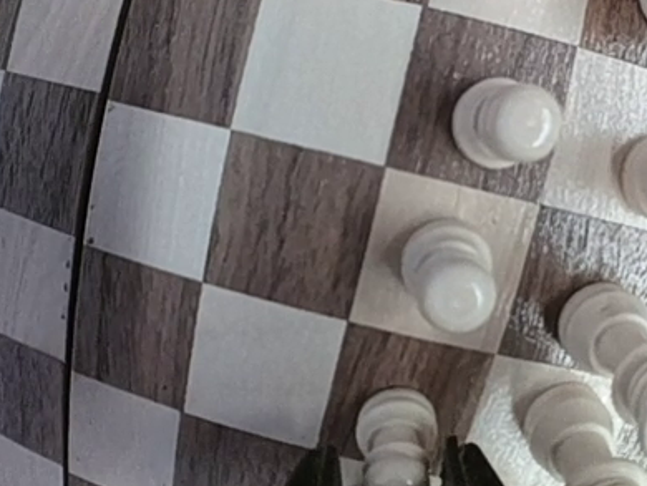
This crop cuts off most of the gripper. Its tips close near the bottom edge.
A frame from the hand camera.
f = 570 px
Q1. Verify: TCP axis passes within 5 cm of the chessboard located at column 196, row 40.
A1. No.

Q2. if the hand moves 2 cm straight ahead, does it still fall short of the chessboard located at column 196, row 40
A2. Yes.

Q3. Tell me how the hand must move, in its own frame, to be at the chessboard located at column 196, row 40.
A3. 3.8 cm to the left, 6.7 cm up, 4.3 cm forward.

